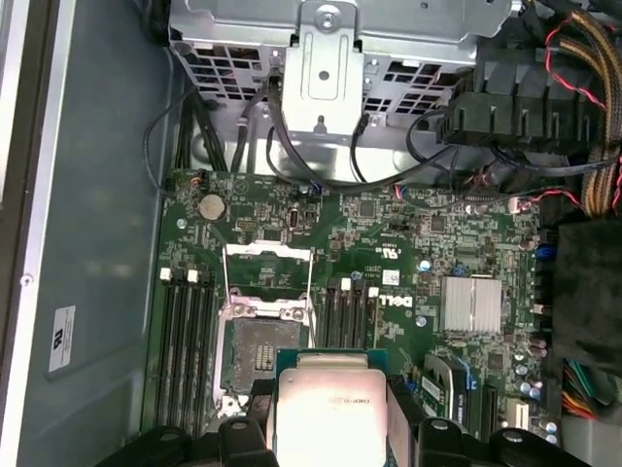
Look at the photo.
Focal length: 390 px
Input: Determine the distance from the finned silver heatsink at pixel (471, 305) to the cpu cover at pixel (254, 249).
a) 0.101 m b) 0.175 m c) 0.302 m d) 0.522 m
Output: b
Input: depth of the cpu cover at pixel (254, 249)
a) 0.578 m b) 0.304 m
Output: b
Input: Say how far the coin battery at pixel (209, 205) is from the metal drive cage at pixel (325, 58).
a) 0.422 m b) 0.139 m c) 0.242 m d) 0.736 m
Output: b
